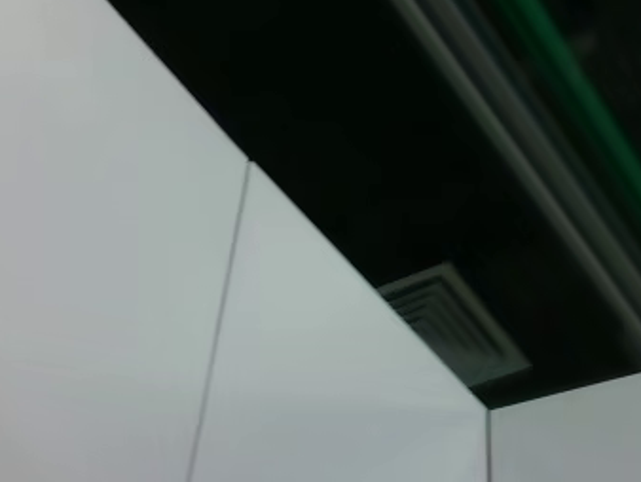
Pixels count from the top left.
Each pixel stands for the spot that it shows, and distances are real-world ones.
d(pixel (x=391, y=150), pixel (x=537, y=260))	1.7 ft.
camera depth of pixel (x=391, y=150)	9.4 ft.
pixel (x=501, y=101) depth	8.8 ft.
depth reading for pixel (x=421, y=241)	10.1 ft.
farther of pixel (x=501, y=429) and pixel (x=537, y=260)	Pixel (x=537, y=260).
camera range to pixel (x=552, y=213)	9.2 ft.
